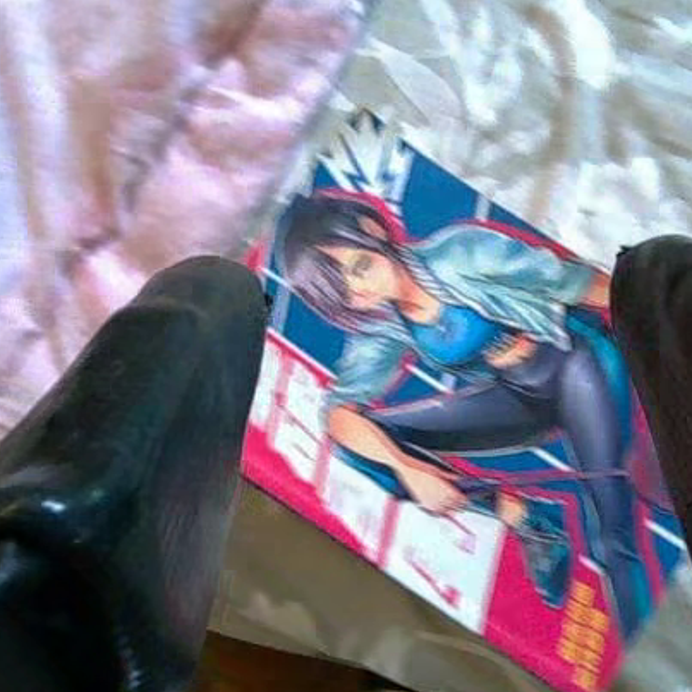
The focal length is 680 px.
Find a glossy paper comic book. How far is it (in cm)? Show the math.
Position in the image: (449, 419)
Edges: (369, 560), (573, 257)
Size in pixels = √((573 − 369)² + (560 − 257)²) = 365 px
Real size ≈ 14.8 cm
Depth = focal length × real size / size in pixels = 680 × 14.8 / 365 = 27.6 cm
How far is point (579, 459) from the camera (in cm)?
27.3
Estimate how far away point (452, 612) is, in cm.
26.6
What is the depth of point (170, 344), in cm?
6.7
